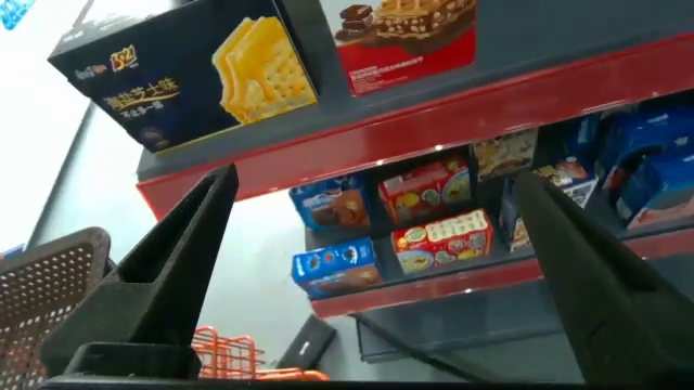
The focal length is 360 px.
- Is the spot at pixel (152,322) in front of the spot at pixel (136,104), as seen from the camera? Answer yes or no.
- Yes
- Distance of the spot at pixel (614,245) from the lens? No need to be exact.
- 9 centimeters
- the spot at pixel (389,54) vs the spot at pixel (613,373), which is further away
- The spot at pixel (389,54)
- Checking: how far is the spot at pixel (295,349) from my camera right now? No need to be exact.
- 102 centimeters
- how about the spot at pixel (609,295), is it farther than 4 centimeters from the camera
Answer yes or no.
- Yes
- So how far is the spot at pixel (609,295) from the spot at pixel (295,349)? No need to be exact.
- 105 centimeters
